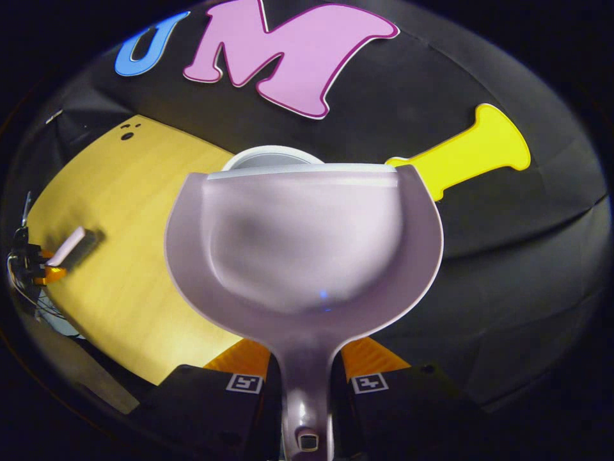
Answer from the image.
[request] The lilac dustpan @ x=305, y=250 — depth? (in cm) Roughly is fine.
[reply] Somewhere near 16 centimeters.
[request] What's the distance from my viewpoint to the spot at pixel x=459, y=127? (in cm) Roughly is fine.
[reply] Roughly 21 centimeters.
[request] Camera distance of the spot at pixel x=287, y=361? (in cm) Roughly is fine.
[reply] That's 9 centimeters.
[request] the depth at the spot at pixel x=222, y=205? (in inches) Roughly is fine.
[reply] Around 6 inches.
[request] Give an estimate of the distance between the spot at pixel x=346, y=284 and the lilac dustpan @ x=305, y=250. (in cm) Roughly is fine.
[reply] About 4 centimeters apart.
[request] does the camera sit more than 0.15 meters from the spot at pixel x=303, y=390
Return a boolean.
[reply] False
